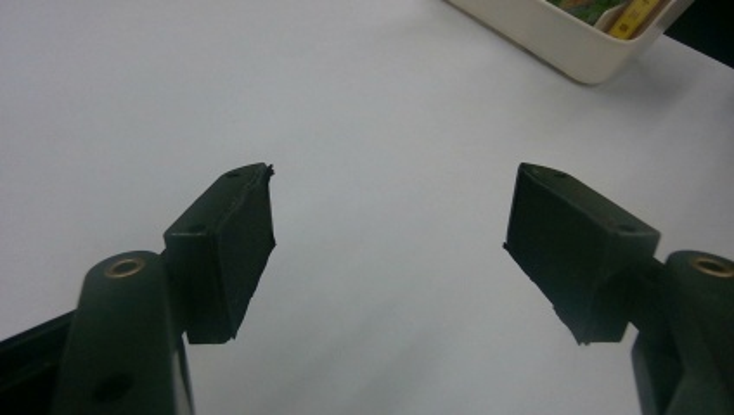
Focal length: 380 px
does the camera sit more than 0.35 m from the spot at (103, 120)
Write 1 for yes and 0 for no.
0
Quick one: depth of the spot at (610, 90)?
Approximately 0.366 m
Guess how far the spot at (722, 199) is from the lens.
Approximately 0.293 m
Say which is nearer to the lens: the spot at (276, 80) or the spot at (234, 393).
The spot at (234, 393)
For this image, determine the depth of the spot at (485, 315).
Approximately 0.198 m
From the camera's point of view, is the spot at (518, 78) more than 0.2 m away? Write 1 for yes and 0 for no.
1
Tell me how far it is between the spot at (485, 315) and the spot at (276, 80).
Approximately 0.222 m
